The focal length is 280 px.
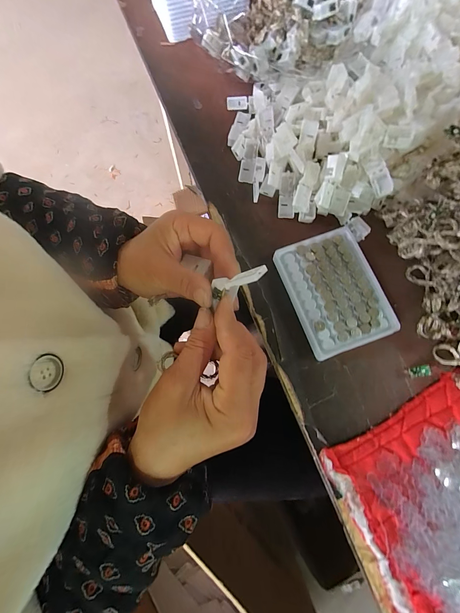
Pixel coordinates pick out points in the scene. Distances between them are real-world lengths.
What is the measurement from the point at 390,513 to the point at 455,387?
14.3 centimetres

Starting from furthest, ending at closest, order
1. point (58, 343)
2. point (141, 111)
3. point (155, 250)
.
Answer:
point (141, 111) → point (155, 250) → point (58, 343)

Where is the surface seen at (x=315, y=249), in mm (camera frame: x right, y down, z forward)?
(98, -65, 317)

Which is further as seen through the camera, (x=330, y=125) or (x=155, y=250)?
(x=330, y=125)

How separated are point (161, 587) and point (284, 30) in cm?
115.6

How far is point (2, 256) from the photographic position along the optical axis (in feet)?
0.61

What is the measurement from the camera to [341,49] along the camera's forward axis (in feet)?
1.14

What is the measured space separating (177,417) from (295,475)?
1.043 feet

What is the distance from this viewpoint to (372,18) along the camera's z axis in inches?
13.12

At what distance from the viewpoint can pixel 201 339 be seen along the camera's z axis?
19.9 centimetres

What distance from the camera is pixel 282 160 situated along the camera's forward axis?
0.34m

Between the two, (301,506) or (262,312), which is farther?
(301,506)

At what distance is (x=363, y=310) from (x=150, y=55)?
48.3 centimetres

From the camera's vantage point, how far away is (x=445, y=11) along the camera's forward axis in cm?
32.9

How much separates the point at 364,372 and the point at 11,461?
1.003 feet

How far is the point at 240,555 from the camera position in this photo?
58.0 cm

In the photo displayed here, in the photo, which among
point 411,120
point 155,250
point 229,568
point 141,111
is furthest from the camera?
point 141,111

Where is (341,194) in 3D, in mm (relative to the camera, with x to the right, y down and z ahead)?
(132, -133, 328)

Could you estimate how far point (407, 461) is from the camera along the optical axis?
277 mm

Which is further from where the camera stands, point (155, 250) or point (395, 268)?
point (395, 268)

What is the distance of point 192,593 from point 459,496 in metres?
0.78

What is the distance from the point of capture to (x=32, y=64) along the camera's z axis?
4.872 feet

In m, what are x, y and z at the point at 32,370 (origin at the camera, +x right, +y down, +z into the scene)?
(-0.123, 0.040, 0.171)
